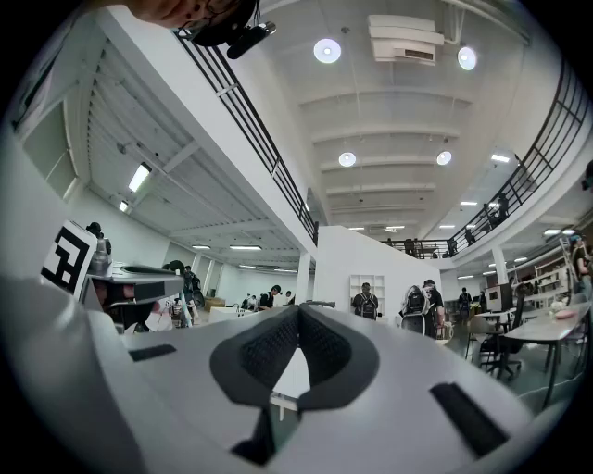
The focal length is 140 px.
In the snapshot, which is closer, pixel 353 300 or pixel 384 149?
pixel 353 300

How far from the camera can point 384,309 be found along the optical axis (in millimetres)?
3429

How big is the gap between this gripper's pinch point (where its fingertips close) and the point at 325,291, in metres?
4.557

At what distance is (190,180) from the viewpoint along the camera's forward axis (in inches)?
82.60

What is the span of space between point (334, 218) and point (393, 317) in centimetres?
694.4

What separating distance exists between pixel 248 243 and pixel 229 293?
4.702 m

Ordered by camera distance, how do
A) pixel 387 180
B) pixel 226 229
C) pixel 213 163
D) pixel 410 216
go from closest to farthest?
1. pixel 213 163
2. pixel 226 229
3. pixel 387 180
4. pixel 410 216

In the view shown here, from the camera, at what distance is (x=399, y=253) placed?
13.261ft

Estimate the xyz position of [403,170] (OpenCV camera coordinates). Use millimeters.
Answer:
(4845, -3045, 5253)

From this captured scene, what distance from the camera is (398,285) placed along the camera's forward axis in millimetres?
3627

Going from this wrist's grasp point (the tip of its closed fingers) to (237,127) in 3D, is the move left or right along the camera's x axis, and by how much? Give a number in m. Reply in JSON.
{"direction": "left", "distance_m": 0.805}

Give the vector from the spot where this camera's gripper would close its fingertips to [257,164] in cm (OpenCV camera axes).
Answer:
(-61.6, -112.3, 179.0)

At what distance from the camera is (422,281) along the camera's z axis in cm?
353.5

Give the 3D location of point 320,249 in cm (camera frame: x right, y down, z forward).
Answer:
(76.1, 48.0, 499.6)

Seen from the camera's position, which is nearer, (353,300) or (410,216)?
(353,300)

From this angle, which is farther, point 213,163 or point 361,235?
point 361,235

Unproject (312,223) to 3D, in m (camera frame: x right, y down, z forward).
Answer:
(0.528, -0.491, 5.359)

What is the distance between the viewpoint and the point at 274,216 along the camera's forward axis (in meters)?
2.421

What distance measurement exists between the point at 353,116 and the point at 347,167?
231.8cm

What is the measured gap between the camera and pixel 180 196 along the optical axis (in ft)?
8.493

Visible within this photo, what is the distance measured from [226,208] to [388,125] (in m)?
5.891

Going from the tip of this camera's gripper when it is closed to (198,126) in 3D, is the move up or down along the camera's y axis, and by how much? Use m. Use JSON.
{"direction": "up", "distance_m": 1.134}

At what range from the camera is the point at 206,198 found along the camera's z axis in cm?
257.2

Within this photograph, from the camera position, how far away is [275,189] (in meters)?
2.426

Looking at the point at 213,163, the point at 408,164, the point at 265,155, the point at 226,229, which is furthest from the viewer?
the point at 408,164

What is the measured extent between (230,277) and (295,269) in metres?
4.154

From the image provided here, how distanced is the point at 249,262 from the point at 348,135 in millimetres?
7537
